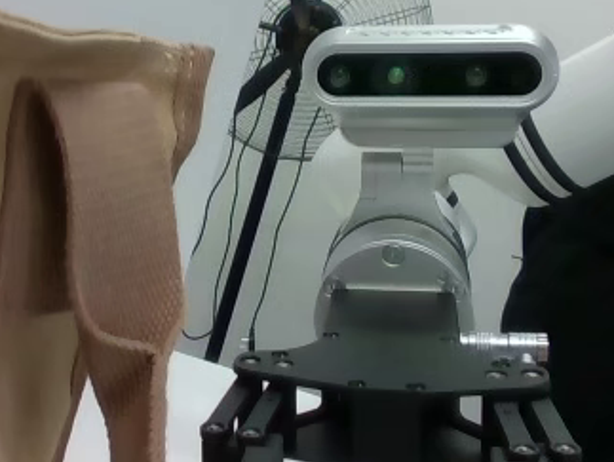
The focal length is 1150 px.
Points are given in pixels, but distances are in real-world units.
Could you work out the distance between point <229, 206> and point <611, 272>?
About 173.3 cm
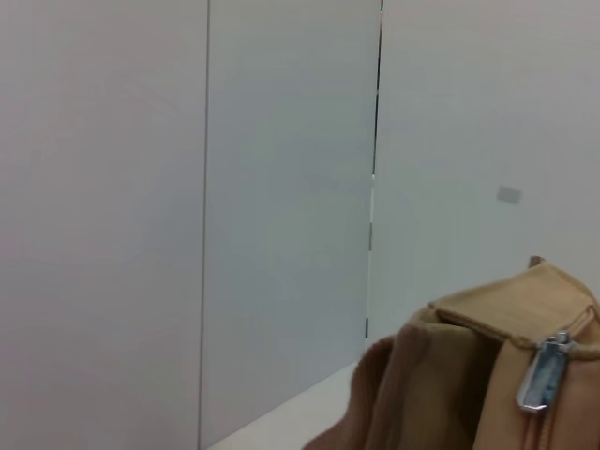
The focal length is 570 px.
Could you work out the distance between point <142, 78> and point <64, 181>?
About 10.8 cm
